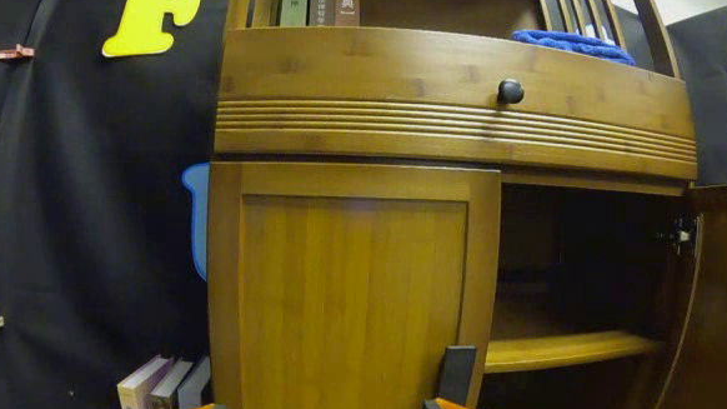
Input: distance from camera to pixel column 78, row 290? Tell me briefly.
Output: It's 70.6 cm away.
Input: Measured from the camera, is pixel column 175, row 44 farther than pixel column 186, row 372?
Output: Yes
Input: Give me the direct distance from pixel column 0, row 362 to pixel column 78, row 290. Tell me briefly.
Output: Close to 30.7 cm.
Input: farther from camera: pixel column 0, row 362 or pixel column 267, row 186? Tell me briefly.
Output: Probably pixel column 0, row 362.
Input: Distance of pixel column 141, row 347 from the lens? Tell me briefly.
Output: It's about 73.7 cm away.
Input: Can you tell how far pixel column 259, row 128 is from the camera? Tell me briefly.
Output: 36.4 cm from the camera.
